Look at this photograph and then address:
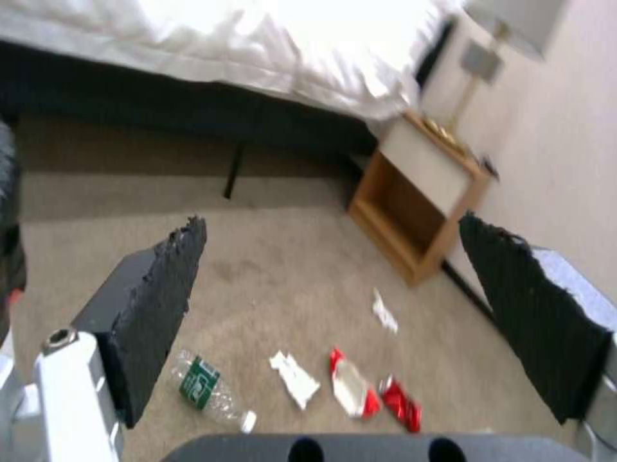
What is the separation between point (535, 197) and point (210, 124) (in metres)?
1.315

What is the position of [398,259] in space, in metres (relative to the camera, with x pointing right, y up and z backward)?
(0.380, -0.094, -1.343)

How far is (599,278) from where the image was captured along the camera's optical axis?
3.915ft

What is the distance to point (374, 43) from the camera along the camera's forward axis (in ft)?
3.500

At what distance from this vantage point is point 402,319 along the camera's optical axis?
1.126 meters

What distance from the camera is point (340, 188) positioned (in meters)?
1.663

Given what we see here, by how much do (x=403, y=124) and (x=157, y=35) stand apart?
956mm

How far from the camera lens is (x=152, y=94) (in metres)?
0.735

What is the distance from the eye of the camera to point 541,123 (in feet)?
4.217

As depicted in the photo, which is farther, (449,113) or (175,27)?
(449,113)

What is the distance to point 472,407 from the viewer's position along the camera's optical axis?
0.987 m

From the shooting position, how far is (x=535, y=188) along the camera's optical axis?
1.313 metres

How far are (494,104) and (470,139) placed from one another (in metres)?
0.147

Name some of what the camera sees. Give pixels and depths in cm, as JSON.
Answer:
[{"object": "red-white wrapper", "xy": [351, 389], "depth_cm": 75.6}, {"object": "small bottle", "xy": [206, 389], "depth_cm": 56.2}, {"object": "crushed red can", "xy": [402, 403], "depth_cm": 80.0}, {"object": "white tissue", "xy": [294, 379], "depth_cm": 72.0}]

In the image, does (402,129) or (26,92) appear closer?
(26,92)

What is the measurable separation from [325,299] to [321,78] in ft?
1.715

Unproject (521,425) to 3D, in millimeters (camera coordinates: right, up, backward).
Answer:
(722, -501, -1056)

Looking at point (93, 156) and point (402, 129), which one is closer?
point (93, 156)
